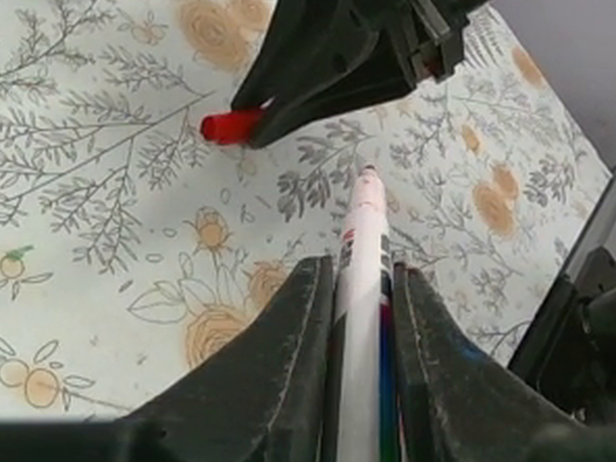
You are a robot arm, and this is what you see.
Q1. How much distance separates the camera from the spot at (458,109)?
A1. 55.9 centimetres

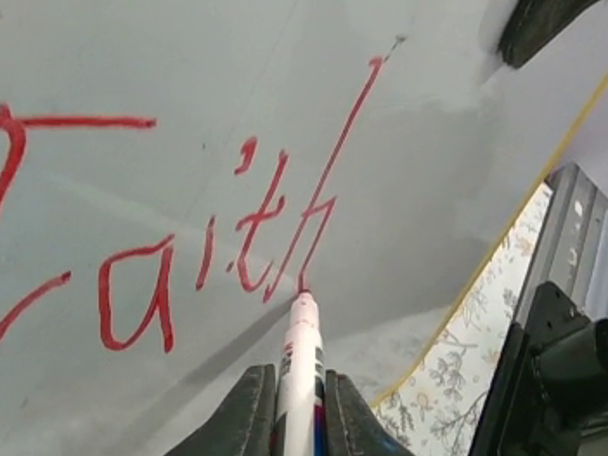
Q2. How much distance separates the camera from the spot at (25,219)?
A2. 9.5 centimetres

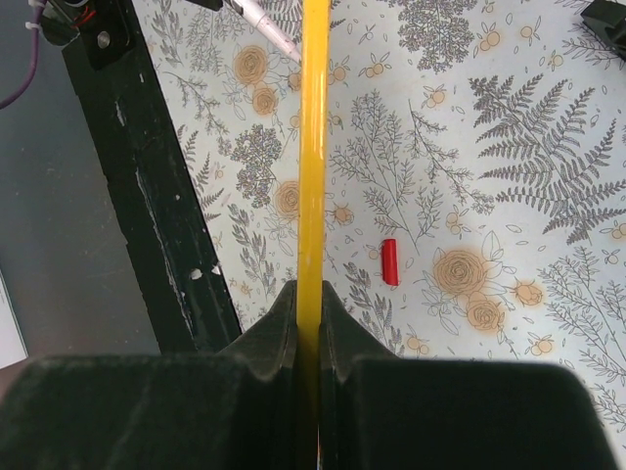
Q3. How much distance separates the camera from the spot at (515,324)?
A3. 32.1 centimetres

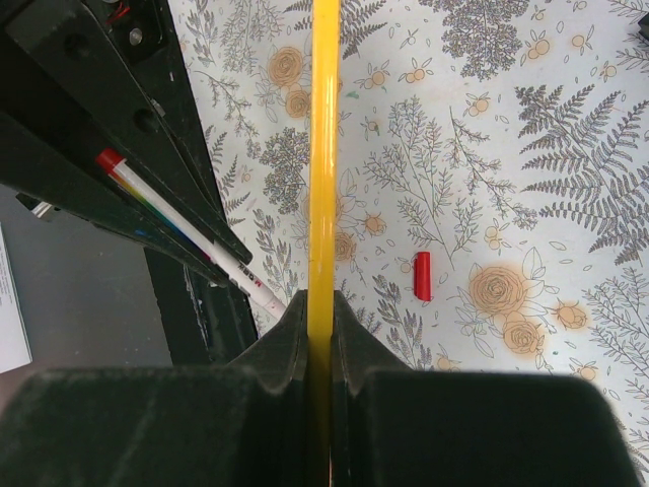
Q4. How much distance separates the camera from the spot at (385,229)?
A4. 36.0 centimetres

